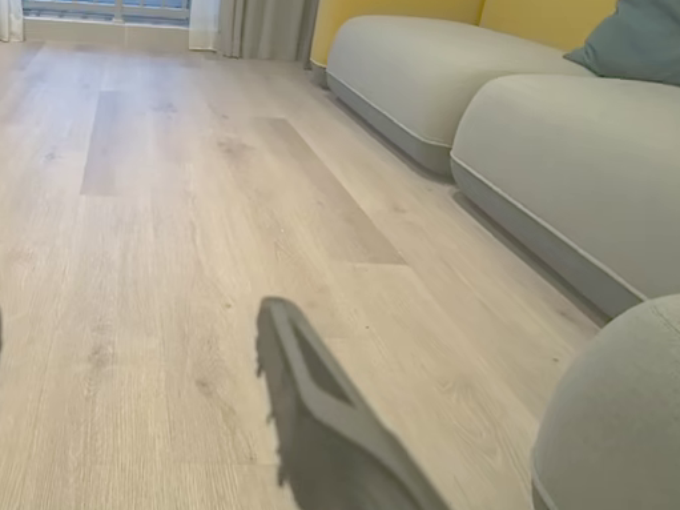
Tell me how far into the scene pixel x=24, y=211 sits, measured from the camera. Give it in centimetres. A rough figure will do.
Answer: Roughly 139 cm.
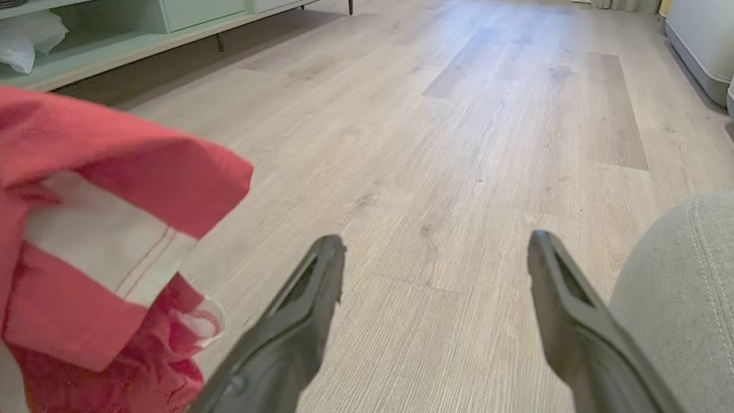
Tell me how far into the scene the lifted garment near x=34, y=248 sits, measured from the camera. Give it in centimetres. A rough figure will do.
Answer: Roughly 22 cm.
